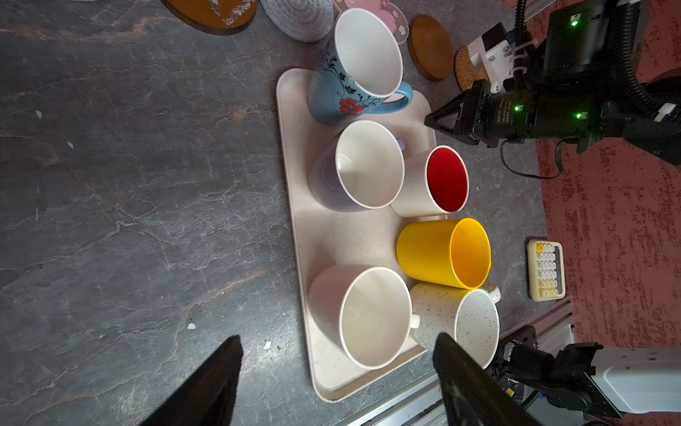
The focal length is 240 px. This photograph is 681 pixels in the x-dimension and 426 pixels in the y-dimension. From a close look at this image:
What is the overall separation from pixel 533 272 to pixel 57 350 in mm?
736

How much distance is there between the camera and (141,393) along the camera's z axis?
0.694 ft

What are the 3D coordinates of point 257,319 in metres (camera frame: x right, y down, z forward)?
(-0.088, 0.111, 0.263)

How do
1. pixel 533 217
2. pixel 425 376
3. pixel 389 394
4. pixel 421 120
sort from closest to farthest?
pixel 389 394 < pixel 425 376 < pixel 421 120 < pixel 533 217

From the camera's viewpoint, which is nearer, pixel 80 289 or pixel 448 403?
pixel 448 403

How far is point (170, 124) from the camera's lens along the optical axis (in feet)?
0.788

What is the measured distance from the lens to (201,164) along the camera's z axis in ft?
0.820

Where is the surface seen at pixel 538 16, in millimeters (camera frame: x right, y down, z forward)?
(545, -495, 646)

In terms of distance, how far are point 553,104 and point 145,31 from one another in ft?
1.456

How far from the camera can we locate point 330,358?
29.6cm

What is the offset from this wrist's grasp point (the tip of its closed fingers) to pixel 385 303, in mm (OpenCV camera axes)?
(54, 48, 176)

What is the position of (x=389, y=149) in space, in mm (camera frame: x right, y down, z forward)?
(61, -67, 278)

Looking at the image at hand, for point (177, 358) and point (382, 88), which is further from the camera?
point (382, 88)

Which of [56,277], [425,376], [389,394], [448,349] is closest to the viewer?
[448,349]

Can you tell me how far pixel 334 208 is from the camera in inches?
11.65

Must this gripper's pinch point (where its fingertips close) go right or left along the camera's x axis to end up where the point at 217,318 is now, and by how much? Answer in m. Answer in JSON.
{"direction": "left", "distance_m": 0.123}

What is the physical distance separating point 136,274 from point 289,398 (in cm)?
20.1

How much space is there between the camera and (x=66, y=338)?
0.193 meters

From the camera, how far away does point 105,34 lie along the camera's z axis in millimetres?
222

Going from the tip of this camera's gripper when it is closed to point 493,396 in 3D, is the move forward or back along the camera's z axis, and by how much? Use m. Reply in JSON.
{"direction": "back", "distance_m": 0.031}

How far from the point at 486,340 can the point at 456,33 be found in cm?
53.5

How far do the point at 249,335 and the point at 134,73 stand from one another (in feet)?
0.886

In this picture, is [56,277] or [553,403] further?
[553,403]

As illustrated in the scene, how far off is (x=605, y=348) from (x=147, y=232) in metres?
0.602

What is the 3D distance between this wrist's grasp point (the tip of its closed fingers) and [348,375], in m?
0.256

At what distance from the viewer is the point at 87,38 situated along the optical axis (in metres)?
0.216

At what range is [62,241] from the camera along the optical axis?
19.7 centimetres
